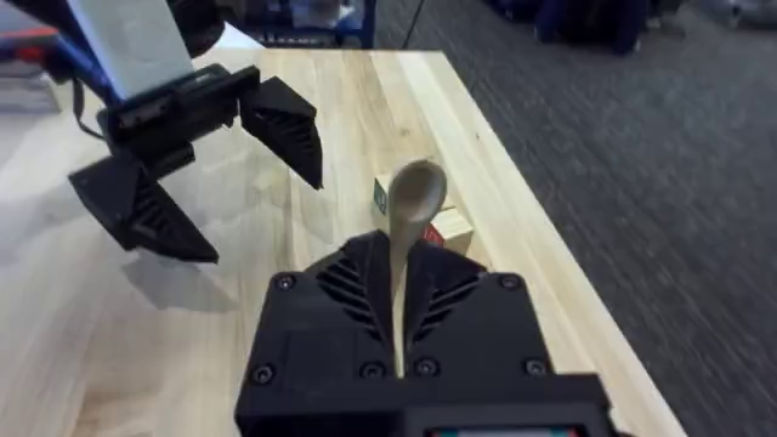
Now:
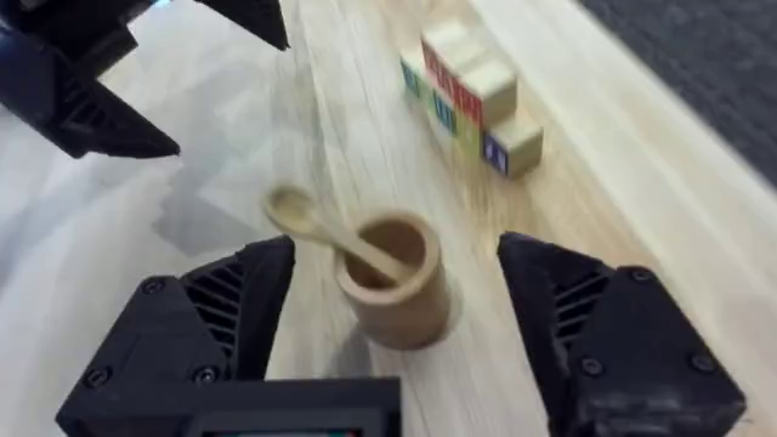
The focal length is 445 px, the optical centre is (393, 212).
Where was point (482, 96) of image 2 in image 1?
[446, 237]
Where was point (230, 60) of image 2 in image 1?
hidden
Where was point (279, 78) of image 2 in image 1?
[257, 156]
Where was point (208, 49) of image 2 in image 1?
hidden
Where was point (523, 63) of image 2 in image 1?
[473, 205]
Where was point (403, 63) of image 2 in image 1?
[377, 181]
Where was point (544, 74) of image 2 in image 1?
[488, 219]
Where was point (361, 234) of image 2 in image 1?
hidden
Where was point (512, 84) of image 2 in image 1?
[470, 232]
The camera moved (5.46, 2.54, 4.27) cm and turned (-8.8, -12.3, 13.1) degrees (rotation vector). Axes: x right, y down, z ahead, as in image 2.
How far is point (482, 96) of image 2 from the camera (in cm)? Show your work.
In image 1: (446, 237)
Lens distortion: small
Corrected for the turn = (446, 237) rotated by (8.8, 12.3, -13.1) degrees = (543, 144)
Shift in x = 543 - 482 = 61 px
Pixels from centre = 543 - 393 = 150 px
Depth = (focal length × move right - pixels from centre × move ahead) / shift = (445 × 5.46 - 150 × 4.27) / 61 = (2429.7 - 640.5) / 61 = 1789.2 / 61 = 29.3 cm
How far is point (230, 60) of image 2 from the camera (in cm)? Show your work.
In image 1: hidden, so can't triangulate
Depth ≈ 50.8 cm
